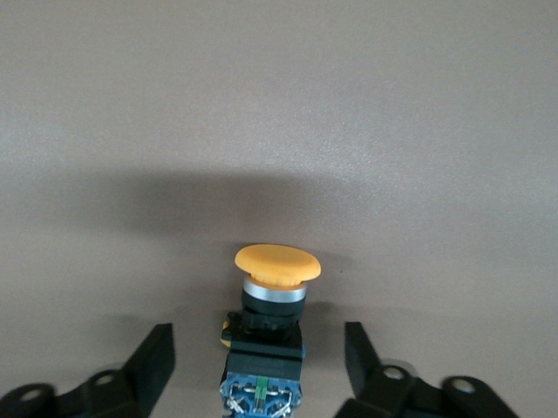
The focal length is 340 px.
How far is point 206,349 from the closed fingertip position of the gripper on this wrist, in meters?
0.03

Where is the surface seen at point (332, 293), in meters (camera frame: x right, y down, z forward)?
(0.026, 0.042, 0.172)

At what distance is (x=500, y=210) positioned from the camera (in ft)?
0.56

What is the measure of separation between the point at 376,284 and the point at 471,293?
0.05 m

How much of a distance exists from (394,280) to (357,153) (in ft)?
0.22

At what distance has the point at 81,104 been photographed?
159 millimetres

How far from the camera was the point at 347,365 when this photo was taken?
14.8 centimetres

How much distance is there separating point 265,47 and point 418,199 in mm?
106

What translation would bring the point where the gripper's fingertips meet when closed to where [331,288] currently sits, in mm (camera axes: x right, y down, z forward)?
(37, -20, 8)

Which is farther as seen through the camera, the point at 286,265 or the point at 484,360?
the point at 484,360

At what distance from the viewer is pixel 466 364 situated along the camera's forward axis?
7.00 inches

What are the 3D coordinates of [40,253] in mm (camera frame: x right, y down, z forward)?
(-118, 21, 164)

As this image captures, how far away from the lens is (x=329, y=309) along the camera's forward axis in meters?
0.17

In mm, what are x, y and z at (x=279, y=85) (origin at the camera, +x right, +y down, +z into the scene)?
(-1, -60, 162)

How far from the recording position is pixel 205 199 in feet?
0.54

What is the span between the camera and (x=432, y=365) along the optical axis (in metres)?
0.18

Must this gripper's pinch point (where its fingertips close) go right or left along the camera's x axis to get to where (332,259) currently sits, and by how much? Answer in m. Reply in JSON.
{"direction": "right", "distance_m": 0.037}

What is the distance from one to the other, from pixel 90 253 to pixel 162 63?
9.9 centimetres

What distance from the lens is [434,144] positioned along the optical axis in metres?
0.17

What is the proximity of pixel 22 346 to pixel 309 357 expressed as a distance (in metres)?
0.15

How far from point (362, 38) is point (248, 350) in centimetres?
15.5

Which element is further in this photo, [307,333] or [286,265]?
[307,333]

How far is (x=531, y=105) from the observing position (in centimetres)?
16.7

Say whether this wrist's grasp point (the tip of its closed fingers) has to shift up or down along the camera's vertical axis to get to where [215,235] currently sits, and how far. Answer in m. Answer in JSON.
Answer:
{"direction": "up", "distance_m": 0.047}
